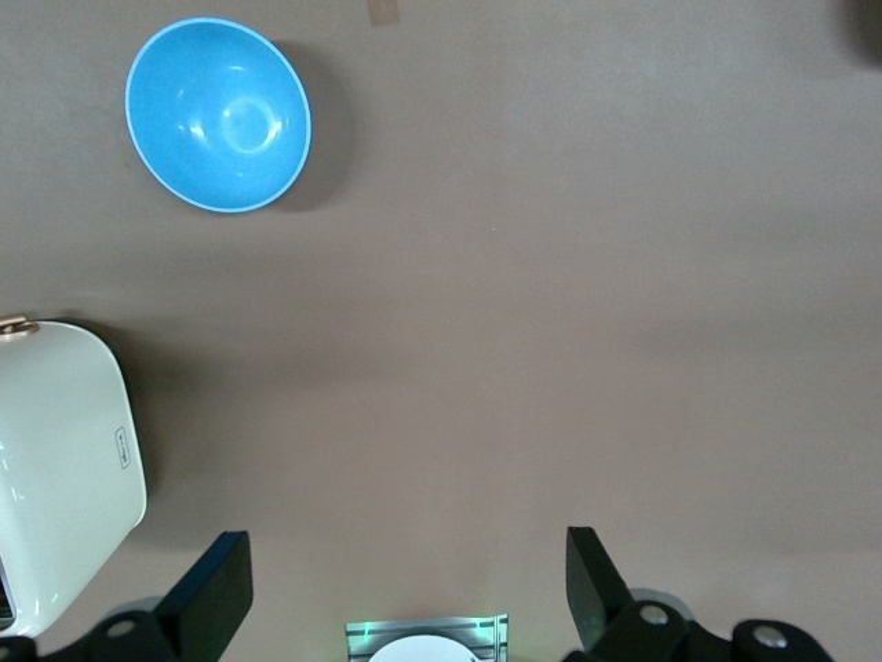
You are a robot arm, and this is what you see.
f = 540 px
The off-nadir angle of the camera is 19 degrees.
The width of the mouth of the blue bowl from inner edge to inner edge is 0.126 m.
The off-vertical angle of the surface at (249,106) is 83 degrees.
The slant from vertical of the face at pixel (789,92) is 90 degrees.
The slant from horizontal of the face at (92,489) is 87 degrees.
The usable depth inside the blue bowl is 0.047 m.
